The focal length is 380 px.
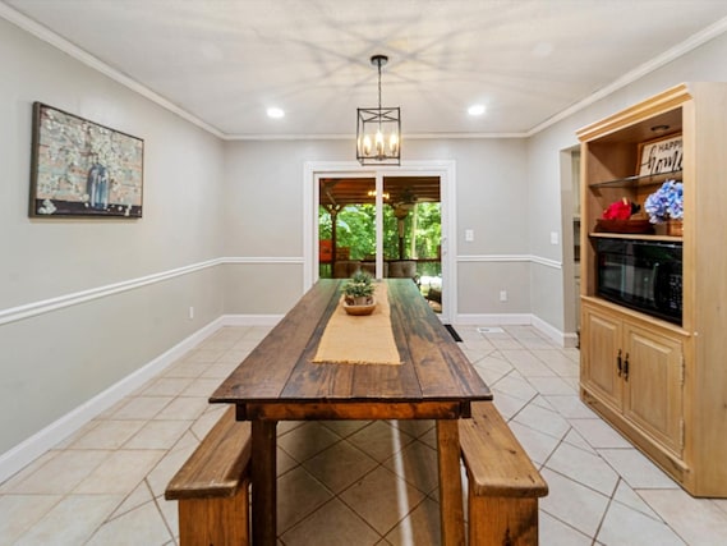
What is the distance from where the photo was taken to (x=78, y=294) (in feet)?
7.85

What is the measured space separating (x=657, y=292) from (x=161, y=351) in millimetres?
3648

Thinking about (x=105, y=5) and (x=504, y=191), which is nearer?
(x=105, y=5)

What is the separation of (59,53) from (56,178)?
76cm

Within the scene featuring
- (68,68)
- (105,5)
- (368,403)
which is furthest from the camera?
(68,68)

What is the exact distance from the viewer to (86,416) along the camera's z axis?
2429 millimetres

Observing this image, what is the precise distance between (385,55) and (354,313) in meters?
1.69

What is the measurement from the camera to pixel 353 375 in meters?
1.28

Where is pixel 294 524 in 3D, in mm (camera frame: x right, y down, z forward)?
(-289, 1056, 1578)

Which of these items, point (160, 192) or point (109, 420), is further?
point (160, 192)

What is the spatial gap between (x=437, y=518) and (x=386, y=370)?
79 centimetres

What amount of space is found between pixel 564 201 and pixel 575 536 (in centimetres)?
312

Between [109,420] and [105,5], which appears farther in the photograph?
[109,420]

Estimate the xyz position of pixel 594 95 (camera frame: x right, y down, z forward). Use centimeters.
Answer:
(198, -152, 319)

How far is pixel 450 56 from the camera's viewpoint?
2465 mm

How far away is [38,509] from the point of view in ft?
5.52

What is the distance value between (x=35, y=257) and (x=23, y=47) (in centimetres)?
111

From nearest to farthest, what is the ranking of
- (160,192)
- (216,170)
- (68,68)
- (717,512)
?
1. (717,512)
2. (68,68)
3. (160,192)
4. (216,170)

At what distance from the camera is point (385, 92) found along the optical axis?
3116mm

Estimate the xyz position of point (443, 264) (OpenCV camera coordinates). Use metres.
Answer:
(1.02, -0.11, 4.72)

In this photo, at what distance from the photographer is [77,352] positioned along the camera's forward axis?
2.39 m

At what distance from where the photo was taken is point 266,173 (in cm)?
466

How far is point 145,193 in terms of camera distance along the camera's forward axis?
3067 millimetres
